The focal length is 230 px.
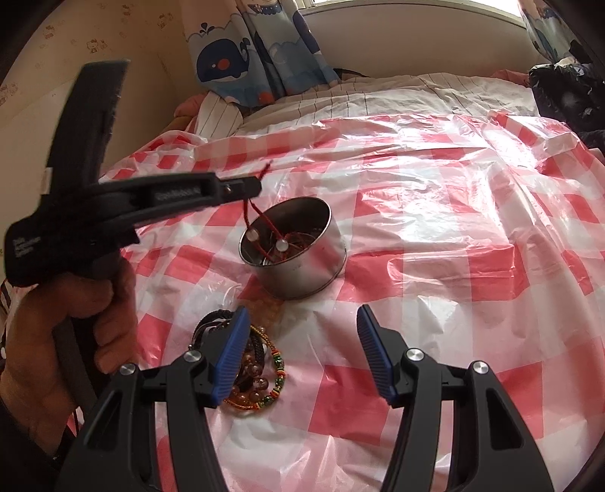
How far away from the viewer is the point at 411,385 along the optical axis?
0.07 metres

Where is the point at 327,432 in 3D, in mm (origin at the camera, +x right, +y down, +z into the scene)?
(16, 122, 124)

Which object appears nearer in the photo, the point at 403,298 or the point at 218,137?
the point at 403,298

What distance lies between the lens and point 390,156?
0.33 meters

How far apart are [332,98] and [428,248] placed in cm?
64.5

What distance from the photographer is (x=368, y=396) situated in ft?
0.43

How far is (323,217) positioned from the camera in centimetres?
22.7

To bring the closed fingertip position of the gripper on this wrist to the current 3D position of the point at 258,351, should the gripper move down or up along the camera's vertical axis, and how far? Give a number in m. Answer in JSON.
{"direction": "down", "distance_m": 0.043}

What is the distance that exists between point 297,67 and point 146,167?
66.8 cm

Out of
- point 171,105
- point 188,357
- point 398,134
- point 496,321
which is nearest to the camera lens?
point 188,357

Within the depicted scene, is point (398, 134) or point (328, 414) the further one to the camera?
point (398, 134)

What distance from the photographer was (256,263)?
0.23 m

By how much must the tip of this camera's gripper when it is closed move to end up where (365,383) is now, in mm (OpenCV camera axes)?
(41, 52, 9)

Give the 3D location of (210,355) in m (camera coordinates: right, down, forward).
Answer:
(-0.037, 0.040, 0.080)

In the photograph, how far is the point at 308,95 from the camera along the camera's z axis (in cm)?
71.0

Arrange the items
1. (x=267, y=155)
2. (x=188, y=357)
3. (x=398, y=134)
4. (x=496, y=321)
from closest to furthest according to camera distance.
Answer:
1. (x=188, y=357)
2. (x=496, y=321)
3. (x=398, y=134)
4. (x=267, y=155)

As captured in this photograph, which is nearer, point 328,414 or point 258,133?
point 328,414

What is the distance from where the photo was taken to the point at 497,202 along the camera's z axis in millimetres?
181

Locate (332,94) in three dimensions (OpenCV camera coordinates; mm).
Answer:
(100, -559, 676)

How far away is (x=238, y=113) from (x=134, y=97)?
24.26 inches

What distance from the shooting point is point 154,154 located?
53.8 cm

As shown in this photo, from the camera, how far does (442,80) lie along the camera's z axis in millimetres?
519

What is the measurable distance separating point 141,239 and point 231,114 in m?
0.59

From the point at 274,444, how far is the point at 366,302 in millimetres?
132

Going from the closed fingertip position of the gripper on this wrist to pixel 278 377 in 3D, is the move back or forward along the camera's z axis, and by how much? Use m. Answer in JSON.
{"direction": "forward", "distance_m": 0.031}

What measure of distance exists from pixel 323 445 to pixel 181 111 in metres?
1.02

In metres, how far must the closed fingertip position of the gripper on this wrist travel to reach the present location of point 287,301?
0.09
